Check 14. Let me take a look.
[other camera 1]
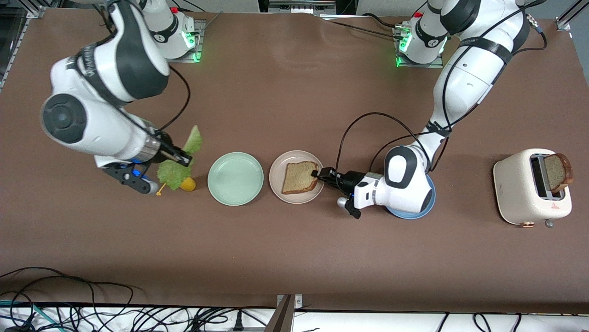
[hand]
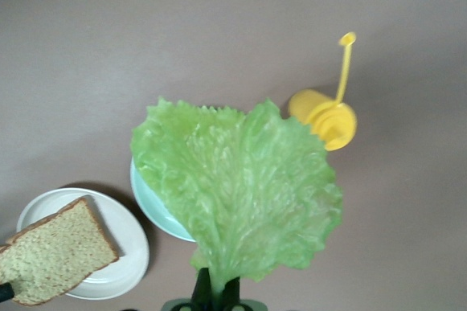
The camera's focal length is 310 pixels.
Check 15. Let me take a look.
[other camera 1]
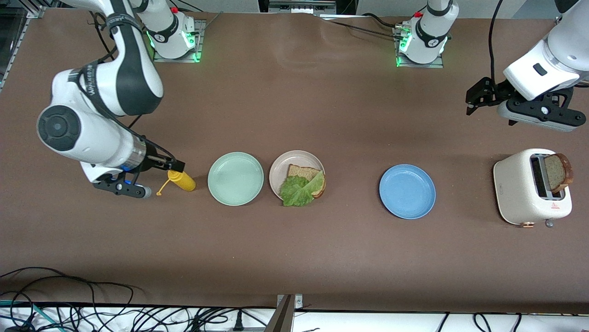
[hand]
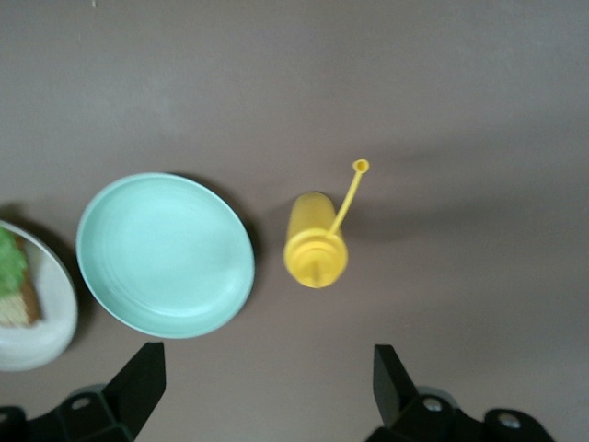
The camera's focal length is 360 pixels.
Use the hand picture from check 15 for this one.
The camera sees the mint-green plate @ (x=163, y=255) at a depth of 418 mm.
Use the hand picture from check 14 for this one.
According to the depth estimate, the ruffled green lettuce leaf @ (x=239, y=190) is 147 mm from the camera.
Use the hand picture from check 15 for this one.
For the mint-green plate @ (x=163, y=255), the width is 201 mm.
